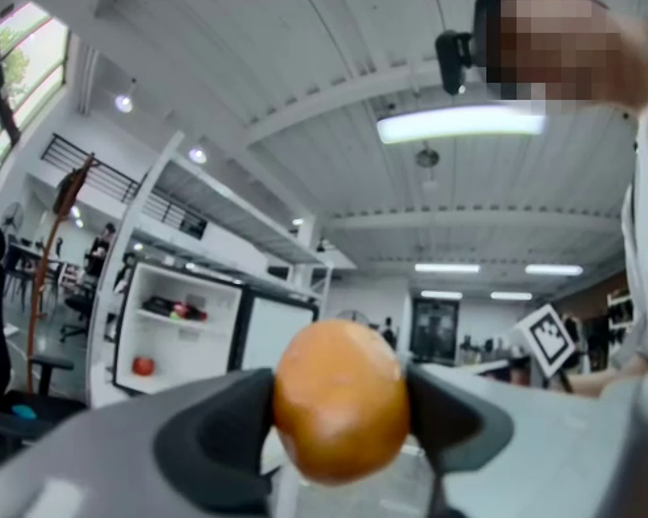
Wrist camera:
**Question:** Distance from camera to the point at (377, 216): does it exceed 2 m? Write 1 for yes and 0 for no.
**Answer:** 1

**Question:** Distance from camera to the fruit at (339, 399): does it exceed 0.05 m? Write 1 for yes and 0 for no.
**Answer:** 1

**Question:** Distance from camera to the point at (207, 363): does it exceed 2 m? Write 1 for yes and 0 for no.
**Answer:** 0

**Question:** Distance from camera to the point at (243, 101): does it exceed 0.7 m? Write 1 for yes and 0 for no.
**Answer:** 1

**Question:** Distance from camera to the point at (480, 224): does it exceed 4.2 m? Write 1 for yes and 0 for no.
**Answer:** 0

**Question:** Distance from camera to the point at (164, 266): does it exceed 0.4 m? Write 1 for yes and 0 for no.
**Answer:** 1

